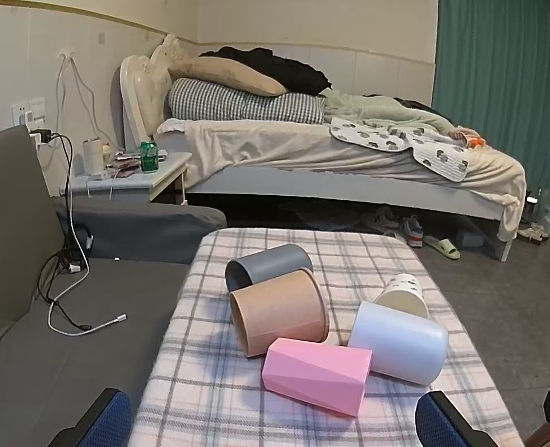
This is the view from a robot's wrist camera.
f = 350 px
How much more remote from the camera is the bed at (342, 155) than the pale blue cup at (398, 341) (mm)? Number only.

1309

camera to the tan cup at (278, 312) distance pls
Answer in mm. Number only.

341

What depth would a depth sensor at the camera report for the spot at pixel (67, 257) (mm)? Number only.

901

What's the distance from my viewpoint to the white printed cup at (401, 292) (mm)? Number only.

379

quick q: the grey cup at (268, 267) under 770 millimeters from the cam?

yes

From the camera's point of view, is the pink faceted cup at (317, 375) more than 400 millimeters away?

no

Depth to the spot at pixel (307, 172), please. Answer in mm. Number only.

1652

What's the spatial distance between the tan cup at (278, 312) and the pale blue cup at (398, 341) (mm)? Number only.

125

